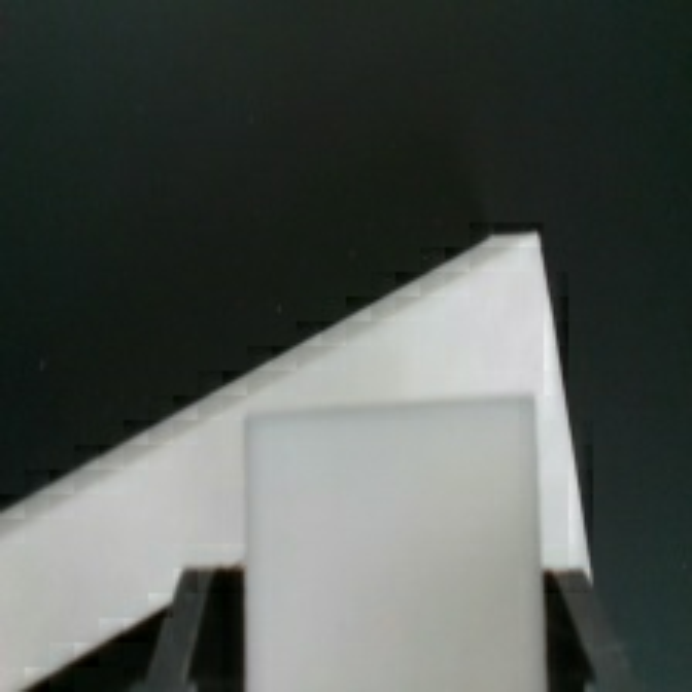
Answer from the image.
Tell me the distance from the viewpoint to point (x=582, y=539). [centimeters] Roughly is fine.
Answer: 13 centimeters
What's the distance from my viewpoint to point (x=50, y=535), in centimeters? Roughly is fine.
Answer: 11 centimeters
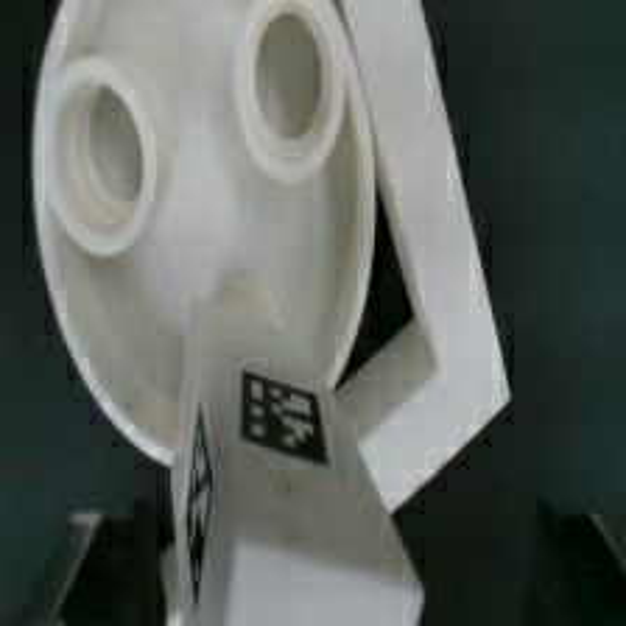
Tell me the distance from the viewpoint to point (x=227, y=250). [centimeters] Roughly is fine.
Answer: 16 centimeters
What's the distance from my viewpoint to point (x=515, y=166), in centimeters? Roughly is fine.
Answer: 17 centimeters
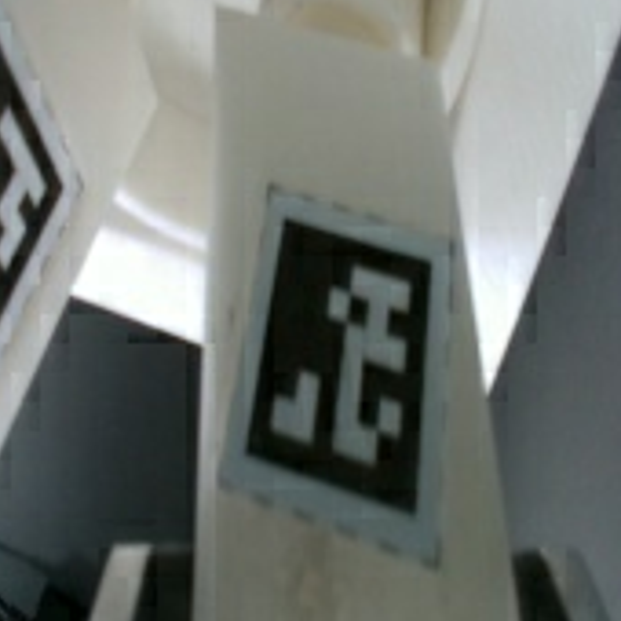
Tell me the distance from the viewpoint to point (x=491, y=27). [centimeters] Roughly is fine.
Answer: 10 centimeters
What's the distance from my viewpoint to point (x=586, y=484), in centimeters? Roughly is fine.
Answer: 20 centimeters
